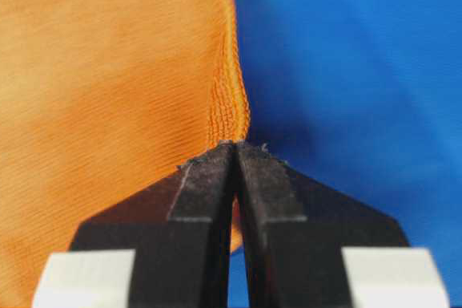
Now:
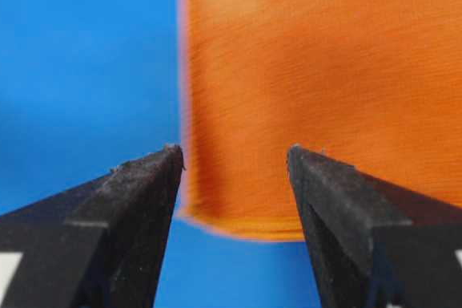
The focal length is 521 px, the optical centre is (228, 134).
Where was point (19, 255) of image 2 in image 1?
on the gripper
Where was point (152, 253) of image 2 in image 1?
on the gripper
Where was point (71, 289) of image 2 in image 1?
on the gripper
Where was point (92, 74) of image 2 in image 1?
out of view
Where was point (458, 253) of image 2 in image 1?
on the gripper
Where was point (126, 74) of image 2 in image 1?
out of view
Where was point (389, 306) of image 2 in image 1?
on the gripper
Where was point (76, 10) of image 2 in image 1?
out of view
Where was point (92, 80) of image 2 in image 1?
out of view
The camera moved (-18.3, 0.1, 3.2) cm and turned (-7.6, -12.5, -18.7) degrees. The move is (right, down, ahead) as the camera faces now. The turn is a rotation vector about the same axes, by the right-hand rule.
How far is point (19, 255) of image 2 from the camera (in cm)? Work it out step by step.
Same point in image 1: it moves with the camera, so can't triangulate
Estimated depth ≈ 7.8 cm
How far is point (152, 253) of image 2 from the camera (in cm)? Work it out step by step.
Same point in image 1: it moves with the camera, so can't triangulate
Estimated depth ≈ 12.4 cm
